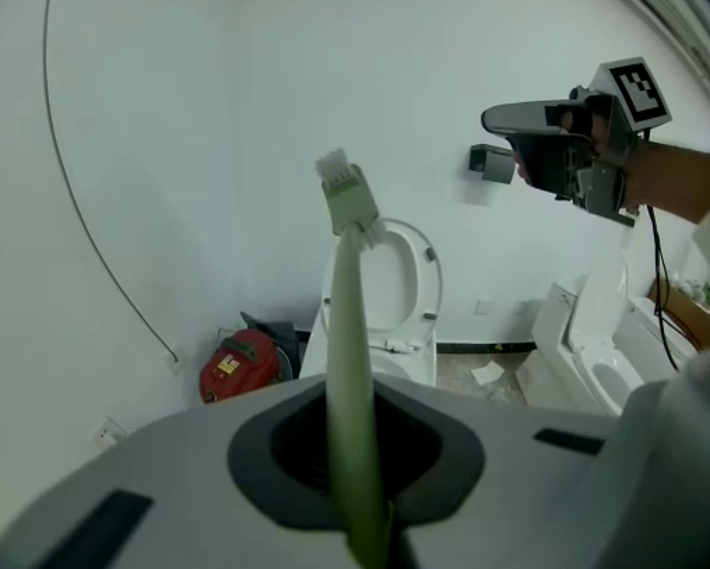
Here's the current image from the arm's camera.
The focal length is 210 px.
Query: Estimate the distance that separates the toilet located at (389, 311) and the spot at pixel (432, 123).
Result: 73.0 centimetres
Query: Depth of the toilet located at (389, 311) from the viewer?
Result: 67.0 centimetres
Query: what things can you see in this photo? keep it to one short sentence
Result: there's a green brush, some white toilets, a red object on the floor, a hand with a handheld device, and a grey box on the wall.
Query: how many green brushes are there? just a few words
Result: one green brush
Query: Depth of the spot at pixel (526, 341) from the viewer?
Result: 115.9 centimetres
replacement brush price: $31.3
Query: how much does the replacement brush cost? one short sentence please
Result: the replacement brush costs $31.3.
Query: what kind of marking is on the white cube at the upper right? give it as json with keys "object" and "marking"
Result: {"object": "white cube", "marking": "black and white square marker pattern"}
